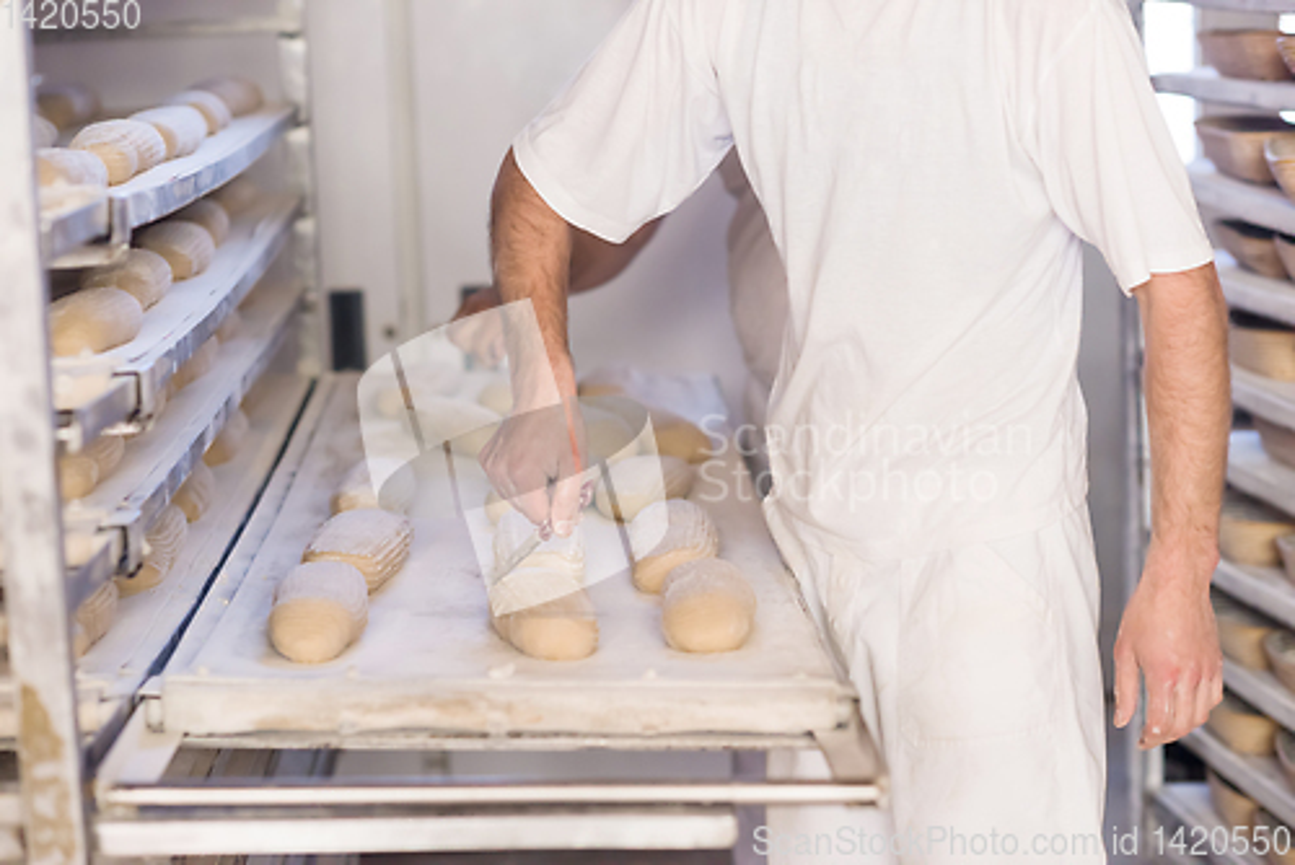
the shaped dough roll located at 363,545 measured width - 0.11 m.
